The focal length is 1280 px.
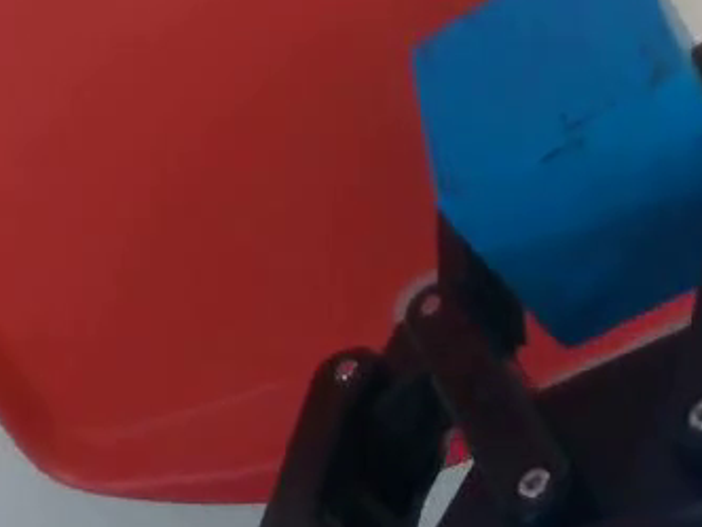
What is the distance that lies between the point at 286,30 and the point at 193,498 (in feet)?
0.587

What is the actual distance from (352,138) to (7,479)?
20.6 cm

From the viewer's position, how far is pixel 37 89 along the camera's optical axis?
0.409 m

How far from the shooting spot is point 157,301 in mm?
452

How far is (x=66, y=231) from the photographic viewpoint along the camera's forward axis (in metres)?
0.438

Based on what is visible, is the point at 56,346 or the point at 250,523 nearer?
the point at 56,346

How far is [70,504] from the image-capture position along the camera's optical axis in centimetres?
51.4

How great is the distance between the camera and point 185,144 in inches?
16.42

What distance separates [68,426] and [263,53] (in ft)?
0.557

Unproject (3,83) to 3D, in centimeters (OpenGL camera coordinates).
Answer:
(-10.7, 5.5, -40.9)

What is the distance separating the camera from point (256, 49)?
1.302 ft

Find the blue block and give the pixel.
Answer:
(580, 193)

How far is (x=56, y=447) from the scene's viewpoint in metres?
0.482

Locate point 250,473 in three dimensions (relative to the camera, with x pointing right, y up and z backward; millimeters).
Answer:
(-36, -75, -461)

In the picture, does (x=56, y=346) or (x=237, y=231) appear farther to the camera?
(x=56, y=346)

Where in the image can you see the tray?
[168, 92]

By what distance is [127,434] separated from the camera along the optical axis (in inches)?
18.96

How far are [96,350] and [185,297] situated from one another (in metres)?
0.041

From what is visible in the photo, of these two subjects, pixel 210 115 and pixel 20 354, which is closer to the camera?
pixel 210 115
